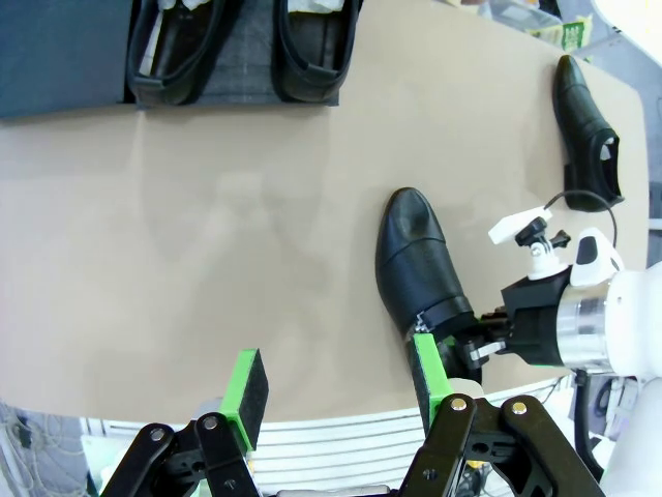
The depth of the point at <527, 118> is 51 centimeters.
Ranking the point at <644, 182> and the point at <98, 271> by depth, the farther comes out as the point at <644, 182>.
The picture puts the point at <82, 304> at a depth of 38 centimeters.
The distance of the point at <527, 118> from the point at <644, 182> is about 39 centimeters.
